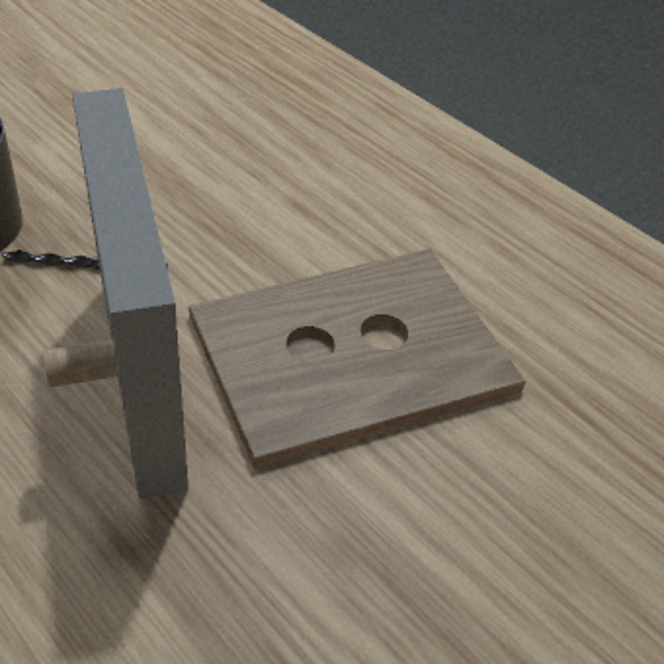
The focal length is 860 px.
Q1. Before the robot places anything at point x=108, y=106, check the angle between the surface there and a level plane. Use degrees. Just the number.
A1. 0

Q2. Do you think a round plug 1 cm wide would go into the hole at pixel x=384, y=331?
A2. yes

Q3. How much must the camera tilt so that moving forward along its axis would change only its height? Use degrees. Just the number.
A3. 43

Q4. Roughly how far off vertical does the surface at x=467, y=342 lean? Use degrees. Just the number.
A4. 90

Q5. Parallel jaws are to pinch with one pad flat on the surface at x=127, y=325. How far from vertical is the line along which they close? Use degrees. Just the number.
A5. 90

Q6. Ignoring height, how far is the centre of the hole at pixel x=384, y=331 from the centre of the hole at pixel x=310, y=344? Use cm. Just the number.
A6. 4

